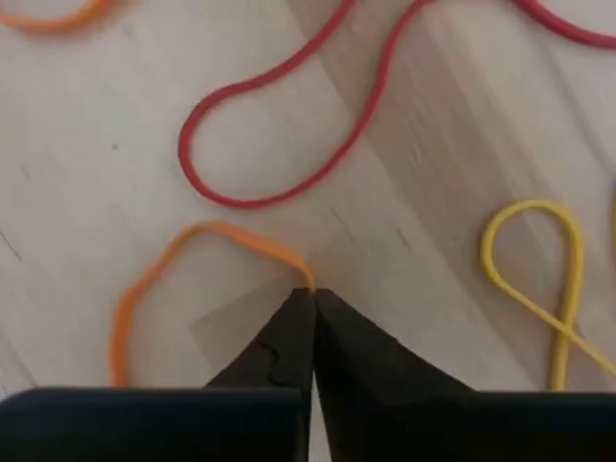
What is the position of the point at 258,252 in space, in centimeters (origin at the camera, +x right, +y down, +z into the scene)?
(-1.3, 0.6, 10.8)

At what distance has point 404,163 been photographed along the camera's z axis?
0.108 m

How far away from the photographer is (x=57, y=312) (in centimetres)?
10.8

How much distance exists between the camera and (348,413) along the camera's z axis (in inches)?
2.80

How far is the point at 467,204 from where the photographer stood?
0.359ft

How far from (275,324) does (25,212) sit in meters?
0.076

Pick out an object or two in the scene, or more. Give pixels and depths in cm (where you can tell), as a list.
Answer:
- table (25, 180): 10.4 cm
- orange rubber band (143, 281)

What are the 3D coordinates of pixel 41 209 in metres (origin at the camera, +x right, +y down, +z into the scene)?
(-0.071, -0.006, 0.105)

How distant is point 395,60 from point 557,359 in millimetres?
89

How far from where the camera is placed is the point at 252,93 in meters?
0.105

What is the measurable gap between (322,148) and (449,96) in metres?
0.034

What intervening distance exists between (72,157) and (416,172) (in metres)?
0.089

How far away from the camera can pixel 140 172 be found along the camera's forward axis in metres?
0.105

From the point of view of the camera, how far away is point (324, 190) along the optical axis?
0.353ft

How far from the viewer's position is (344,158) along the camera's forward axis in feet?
0.351
